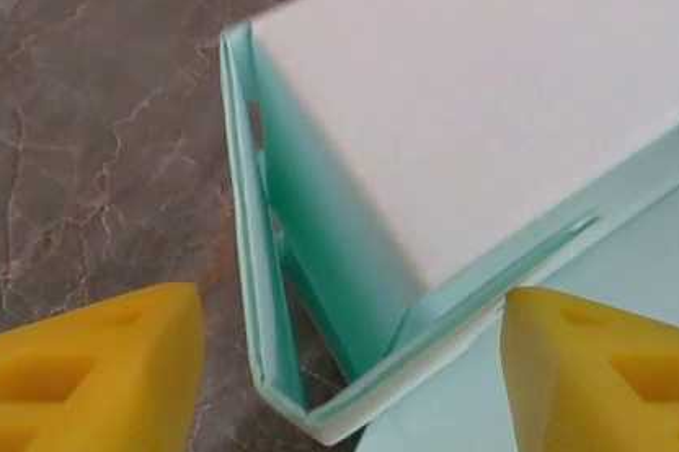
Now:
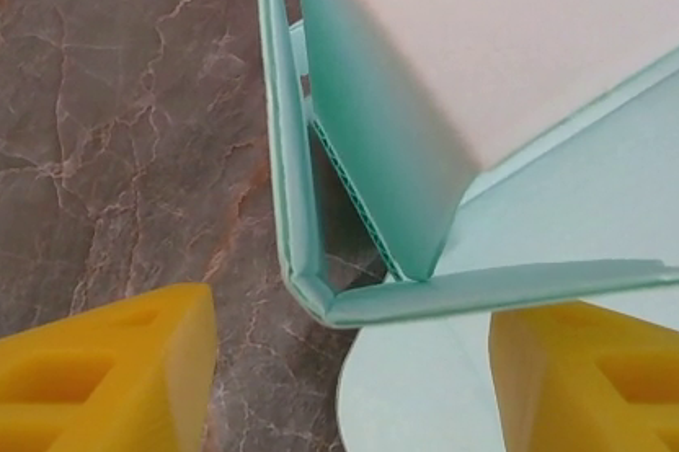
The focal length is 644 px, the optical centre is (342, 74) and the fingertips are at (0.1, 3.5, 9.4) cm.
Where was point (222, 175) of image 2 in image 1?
[172, 276]
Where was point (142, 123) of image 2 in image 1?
[94, 223]
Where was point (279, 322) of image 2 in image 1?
[224, 428]
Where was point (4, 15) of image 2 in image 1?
out of view
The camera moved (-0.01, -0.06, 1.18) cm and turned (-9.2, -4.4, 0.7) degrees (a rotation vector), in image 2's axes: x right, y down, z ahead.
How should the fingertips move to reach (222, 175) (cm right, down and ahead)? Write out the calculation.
Same point in image 1: (172, 276)
Lens distortion: small
Corrected for the turn = (172, 276) rotated by (9.2, 4.4, -0.7) degrees = (231, 166)
Disparity in x = 231 - 222 = 9 px, too small to triangulate
Estimated depth ≈ 17.0 cm
Right of the camera = (x - centre x) × depth / focal length = (222 - 342) × 17.0 / 644 = -3.2 cm
Down from the camera = (y - centre y) × depth / focal length = (175 - 74) × 17.0 / 644 = 2.7 cm
Offset = (right, down, depth) - fingertips = (-3.2, 2.7, 17.0) - (0.1, 3.5, 9.4) = (-3.3, -0.8, 7.6) cm
Between the fingers? no
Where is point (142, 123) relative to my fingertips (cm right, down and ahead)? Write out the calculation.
Same point in image 1: (94, 223)
Lens distortion: small, but there's too little parallax to triangulate reliably
Estimated depth ≈ 17.2 cm
Right of the camera = (x - centre x) × depth / focal length = (142 - 342) × 17.2 / 644 = -5.3 cm
Down from the camera = (y - centre y) × depth / focal length = (123 - 74) × 17.2 / 644 = 1.3 cm
Offset = (right, down, depth) - fingertips = (-5.3, 1.3, 17.2) - (0.1, 3.5, 9.4) = (-5.4, -2.2, 7.8) cm
Between the fingers? no
